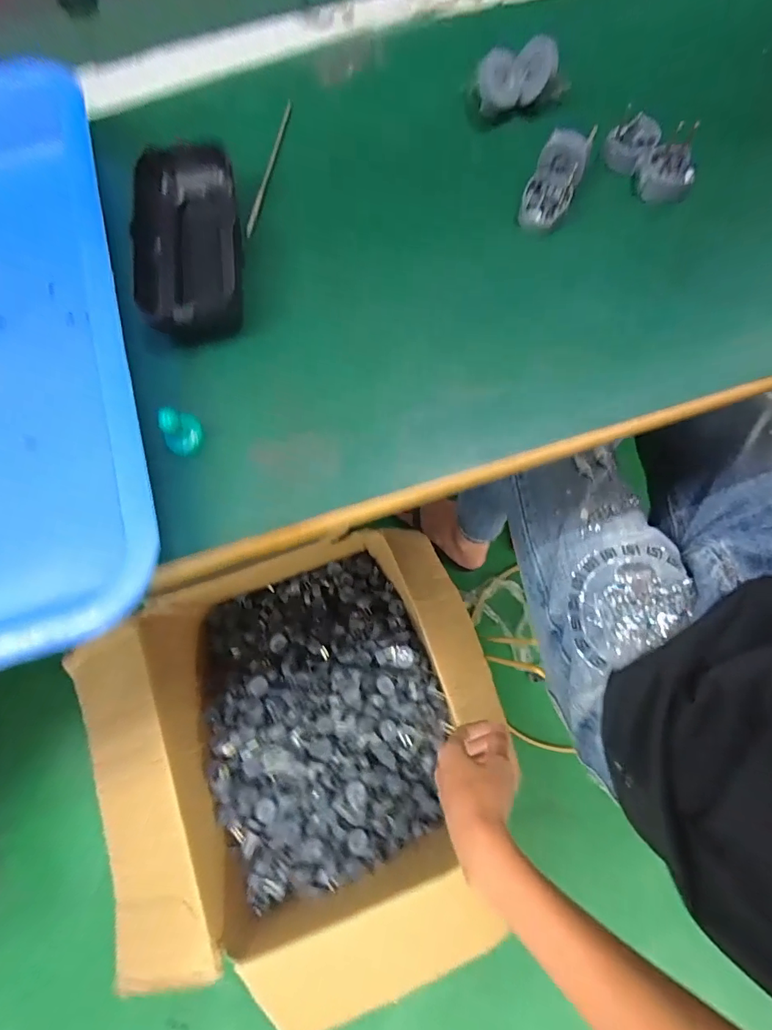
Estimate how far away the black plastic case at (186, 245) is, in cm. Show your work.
Edges: (181, 144), (192, 345)
Actual size ≈ 10.7 cm
Apparent size = sqrt((192 - 181)^2 + (345 - 144)^2) = 201 px
Focal length ≈ 470 px
Distance = focal length * actual size / apparent size = 470 * 10.7 / 201 = 25.0 cm
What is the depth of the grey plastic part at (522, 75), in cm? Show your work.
Edges: (474, 87), (559, 62)
Actual size ≈ 5.0 cm
Apparent size = sqrt((559 - 474)^2 + (87 - 62)^2) = 89 px
Distance = focal length * actual size / apparent size = 470 * 5.0 / 89 = 26.4 cm
